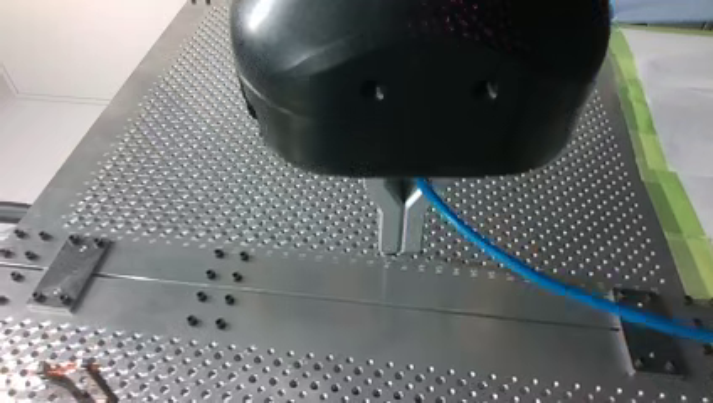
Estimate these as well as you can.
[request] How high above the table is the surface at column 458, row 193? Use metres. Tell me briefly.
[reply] Relative to the table, the height of the surface at column 458, row 193 is 0.000 m.
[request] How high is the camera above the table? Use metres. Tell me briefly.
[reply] The lens's height over the table is 0.471 m.
